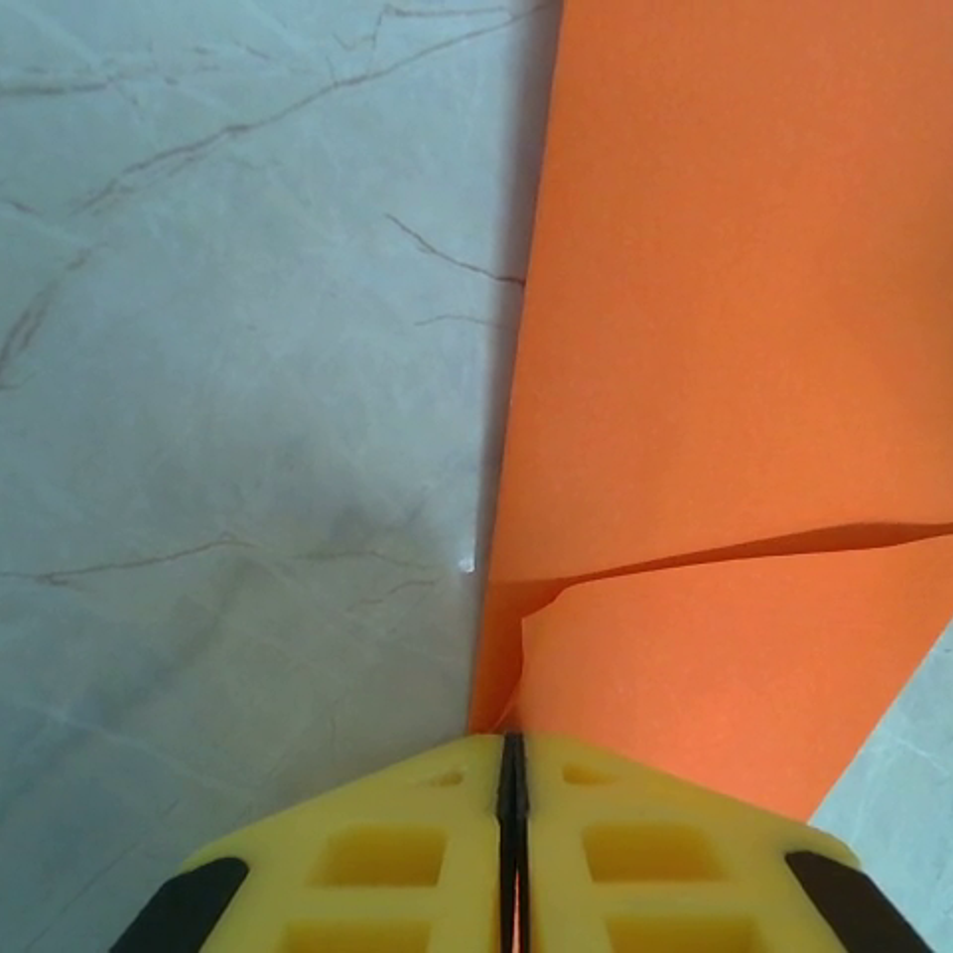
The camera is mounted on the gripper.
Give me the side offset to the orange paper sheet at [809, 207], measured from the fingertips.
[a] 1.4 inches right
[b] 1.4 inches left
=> [a] 1.4 inches right
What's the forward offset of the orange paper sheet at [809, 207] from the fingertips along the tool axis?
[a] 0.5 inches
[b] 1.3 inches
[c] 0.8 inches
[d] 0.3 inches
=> [b] 1.3 inches
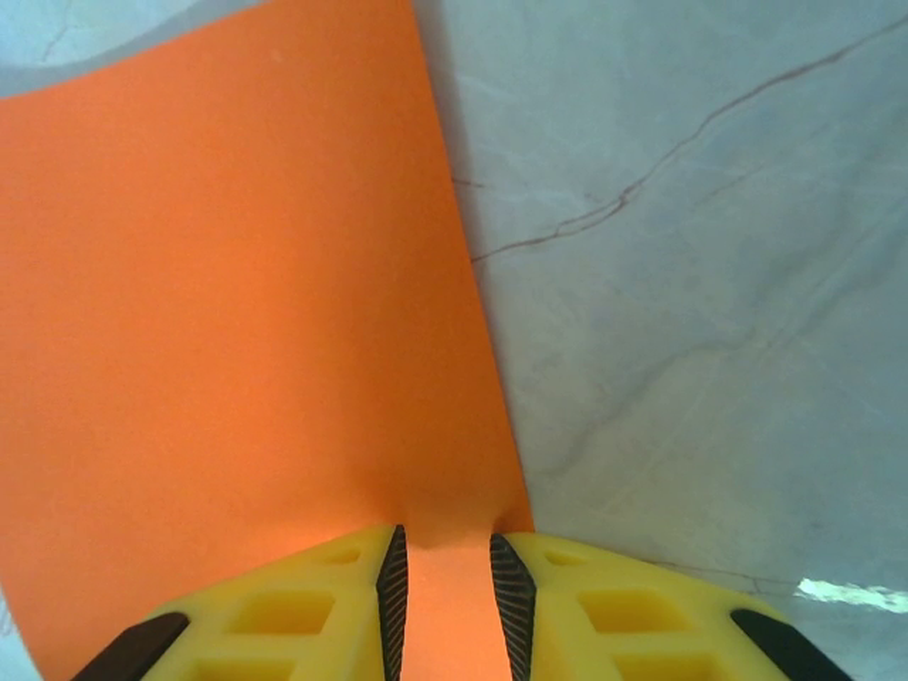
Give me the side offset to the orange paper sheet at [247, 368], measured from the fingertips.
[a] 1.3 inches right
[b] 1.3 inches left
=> [b] 1.3 inches left
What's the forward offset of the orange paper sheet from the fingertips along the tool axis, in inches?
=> 0.5 inches
